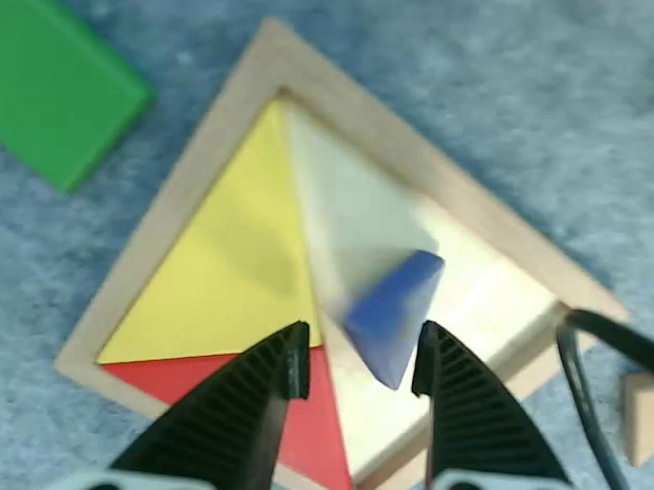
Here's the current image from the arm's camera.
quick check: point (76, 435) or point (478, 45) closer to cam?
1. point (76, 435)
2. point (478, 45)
2
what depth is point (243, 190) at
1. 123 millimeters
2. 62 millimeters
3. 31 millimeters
1
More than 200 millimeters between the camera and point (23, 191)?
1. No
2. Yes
1
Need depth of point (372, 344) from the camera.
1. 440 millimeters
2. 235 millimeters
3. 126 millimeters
3
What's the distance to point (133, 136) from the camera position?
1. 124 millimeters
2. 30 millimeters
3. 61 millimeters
1
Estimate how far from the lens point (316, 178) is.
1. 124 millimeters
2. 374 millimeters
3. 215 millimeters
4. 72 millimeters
1
